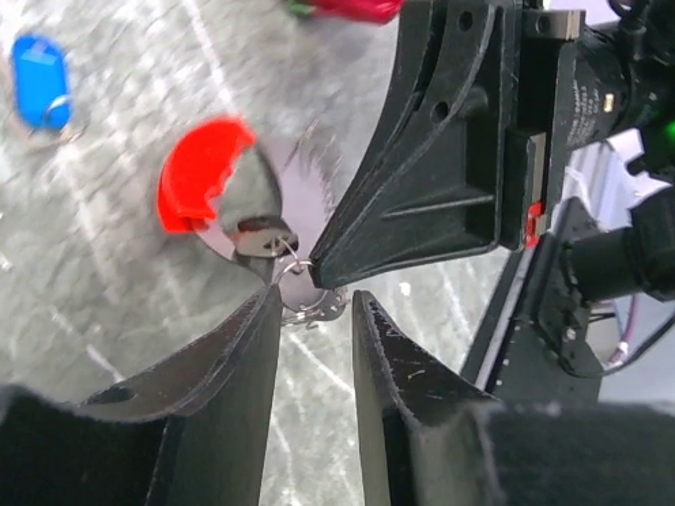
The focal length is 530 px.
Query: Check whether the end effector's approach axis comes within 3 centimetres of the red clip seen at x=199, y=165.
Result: No
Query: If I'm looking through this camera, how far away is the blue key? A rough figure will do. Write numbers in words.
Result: Twenty-four centimetres
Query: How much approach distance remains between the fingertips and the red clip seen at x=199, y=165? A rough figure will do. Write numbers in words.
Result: Nine centimetres
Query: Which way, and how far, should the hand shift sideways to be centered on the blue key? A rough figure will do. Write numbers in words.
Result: Thirteen centimetres left
